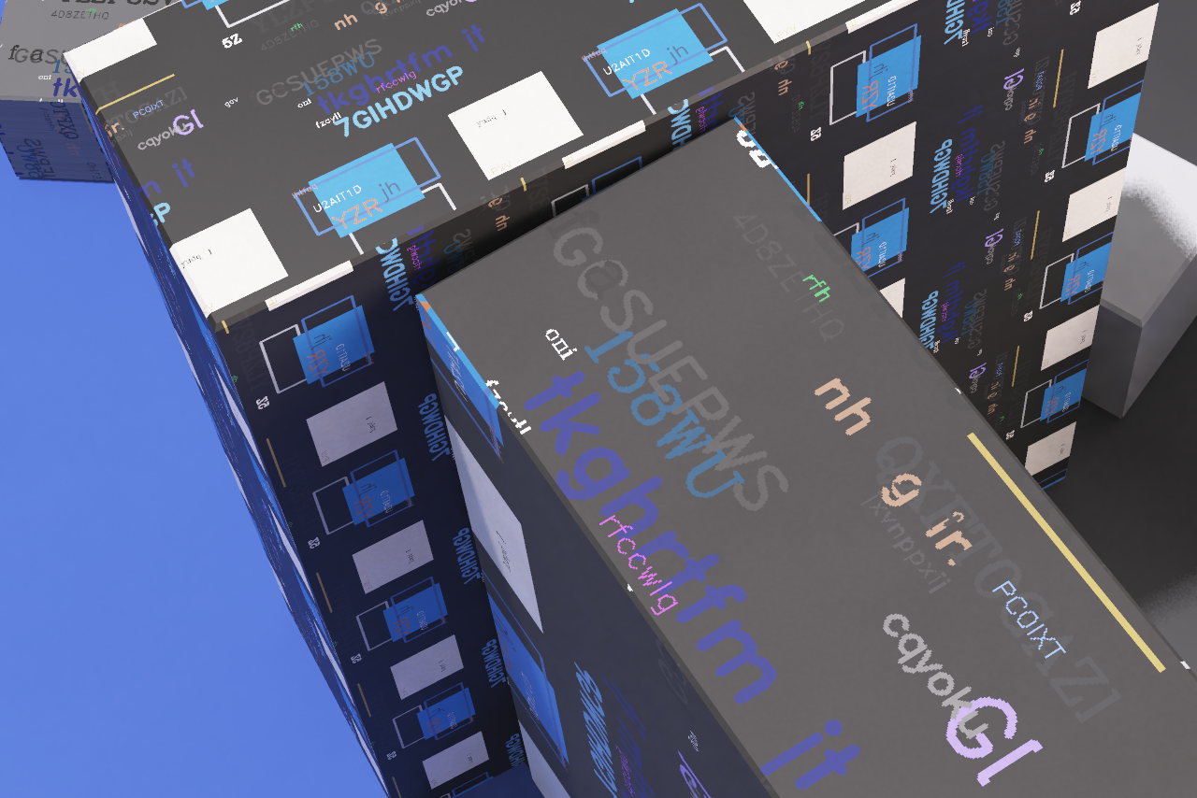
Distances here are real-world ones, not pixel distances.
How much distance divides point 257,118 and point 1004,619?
13.9 centimetres

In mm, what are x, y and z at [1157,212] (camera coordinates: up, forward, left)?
(42, 589, -126)

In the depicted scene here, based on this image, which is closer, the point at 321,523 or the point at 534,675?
the point at 321,523

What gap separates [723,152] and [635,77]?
0.059 feet

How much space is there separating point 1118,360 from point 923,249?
5.04 inches

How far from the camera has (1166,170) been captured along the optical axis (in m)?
0.59

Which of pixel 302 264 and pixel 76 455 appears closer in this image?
pixel 302 264

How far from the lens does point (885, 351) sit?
15.26 inches

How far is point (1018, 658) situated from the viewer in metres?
0.36

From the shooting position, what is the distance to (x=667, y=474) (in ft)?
1.25

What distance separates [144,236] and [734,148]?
105 millimetres

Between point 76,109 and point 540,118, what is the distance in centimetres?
26.5

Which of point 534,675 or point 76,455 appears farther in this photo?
point 76,455

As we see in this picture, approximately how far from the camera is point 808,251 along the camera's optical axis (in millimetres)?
397

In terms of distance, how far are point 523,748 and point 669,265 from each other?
20.4 centimetres

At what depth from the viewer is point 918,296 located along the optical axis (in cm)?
49.4

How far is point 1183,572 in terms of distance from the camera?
0.59 metres

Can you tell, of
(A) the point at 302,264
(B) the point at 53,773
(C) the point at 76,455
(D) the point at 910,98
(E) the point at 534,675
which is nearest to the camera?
(A) the point at 302,264

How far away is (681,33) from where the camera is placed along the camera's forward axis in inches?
16.11

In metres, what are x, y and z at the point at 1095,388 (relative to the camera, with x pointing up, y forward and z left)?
(0.003, 0.609, -0.116)

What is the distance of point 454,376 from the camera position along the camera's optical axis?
40.5 cm

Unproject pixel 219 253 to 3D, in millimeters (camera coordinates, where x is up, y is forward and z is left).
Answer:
(22, 395, 57)

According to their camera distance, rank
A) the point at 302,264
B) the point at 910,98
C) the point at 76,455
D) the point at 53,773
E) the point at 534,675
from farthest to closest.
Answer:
the point at 76,455 > the point at 53,773 > the point at 534,675 > the point at 910,98 > the point at 302,264
